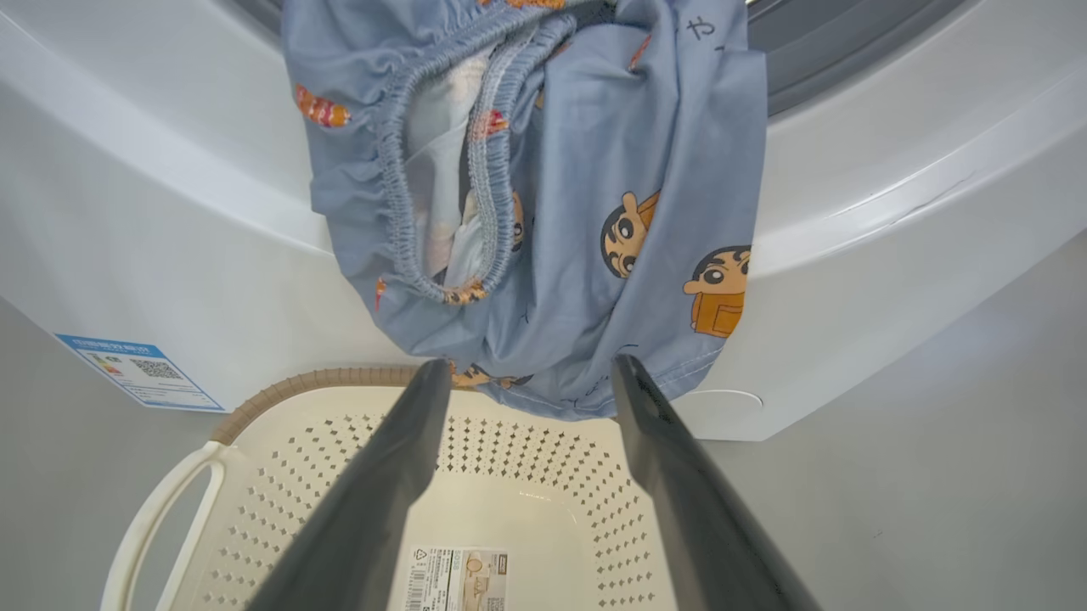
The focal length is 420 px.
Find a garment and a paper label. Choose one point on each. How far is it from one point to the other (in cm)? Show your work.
Garment: pixel (594, 170), depth: about 16.7 cm
Paper label: pixel (459, 575), depth: about 33.4 cm
Gap in the image plane: about 28.9 cm
Depth gap = 33.4 - 16.7 = 16.7 cm
Straight-line distance = sqrt(gap in the image plane^2 + depth gap^2) = sqrt(28.9^2 + 16.7^2) = 33.4 cm
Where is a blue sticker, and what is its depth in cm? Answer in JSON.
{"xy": [133, 363], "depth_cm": 28.3}
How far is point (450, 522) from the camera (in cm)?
35.7
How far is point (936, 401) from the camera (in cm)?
53.3
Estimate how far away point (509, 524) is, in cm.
36.3
